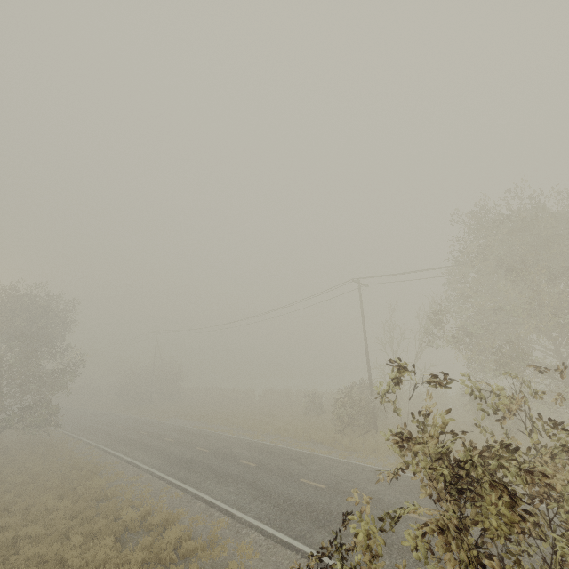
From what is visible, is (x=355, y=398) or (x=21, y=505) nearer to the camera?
(x=21, y=505)

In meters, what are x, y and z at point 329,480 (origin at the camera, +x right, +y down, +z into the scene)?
(2.21, 9.65, 14.00)

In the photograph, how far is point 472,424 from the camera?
20594 mm

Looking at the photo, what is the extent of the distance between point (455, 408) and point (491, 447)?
25.8 metres

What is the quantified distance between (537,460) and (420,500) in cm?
925

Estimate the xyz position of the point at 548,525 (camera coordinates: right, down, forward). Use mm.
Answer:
(4202, 3848, 4535)

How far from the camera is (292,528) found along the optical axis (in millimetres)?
10586

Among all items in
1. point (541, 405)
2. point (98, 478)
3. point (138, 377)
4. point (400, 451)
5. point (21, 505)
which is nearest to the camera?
point (400, 451)

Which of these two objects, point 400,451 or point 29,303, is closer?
point 400,451

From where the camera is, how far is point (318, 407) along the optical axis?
28.7 metres

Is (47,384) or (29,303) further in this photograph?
(47,384)

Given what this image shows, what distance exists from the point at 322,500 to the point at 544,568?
9.31m

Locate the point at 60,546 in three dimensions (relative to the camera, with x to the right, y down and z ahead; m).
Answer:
(-8.62, 10.09, 10.97)

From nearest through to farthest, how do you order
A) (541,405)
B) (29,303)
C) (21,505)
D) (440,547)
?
(440,547), (21,505), (541,405), (29,303)

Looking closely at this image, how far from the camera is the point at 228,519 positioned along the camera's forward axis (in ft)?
38.4

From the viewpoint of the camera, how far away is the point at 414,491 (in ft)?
40.7

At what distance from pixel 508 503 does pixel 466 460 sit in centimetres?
50

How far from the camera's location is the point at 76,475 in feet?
56.1

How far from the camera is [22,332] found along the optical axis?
2264 cm

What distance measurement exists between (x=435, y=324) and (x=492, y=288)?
5.02 m
